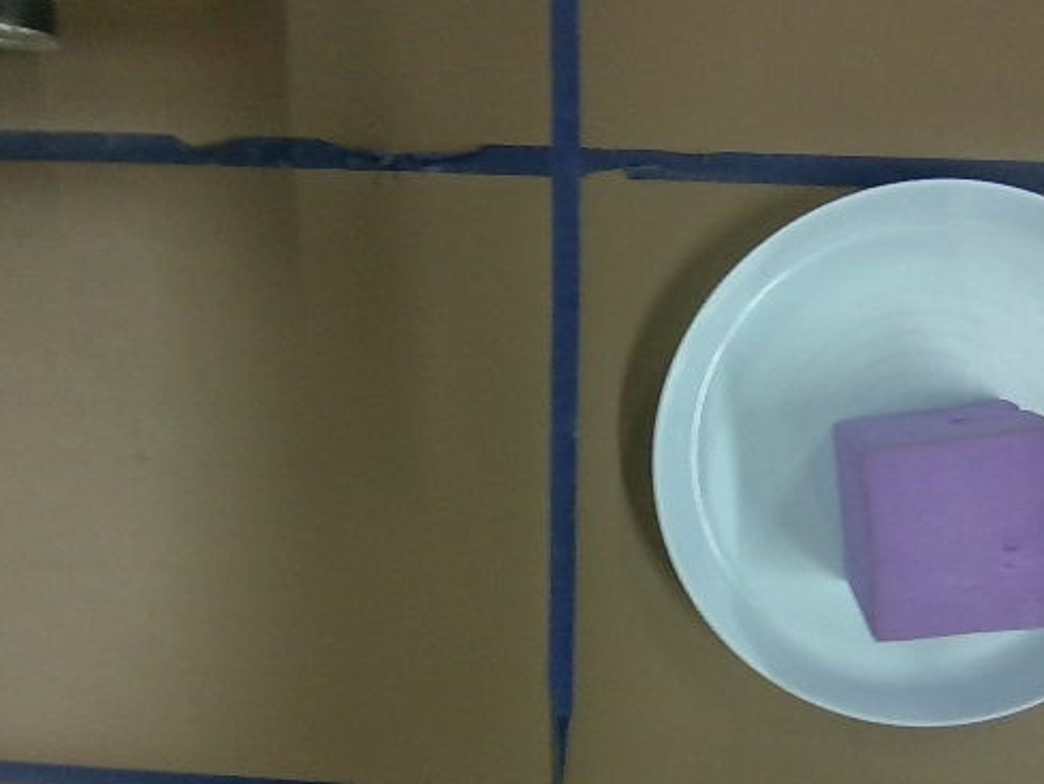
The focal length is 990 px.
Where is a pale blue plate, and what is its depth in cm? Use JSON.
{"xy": [812, 366], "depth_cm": 38.2}
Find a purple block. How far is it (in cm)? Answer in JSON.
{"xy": [953, 520], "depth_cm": 33.4}
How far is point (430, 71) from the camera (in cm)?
37.4
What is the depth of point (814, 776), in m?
0.42
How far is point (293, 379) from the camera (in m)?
0.40
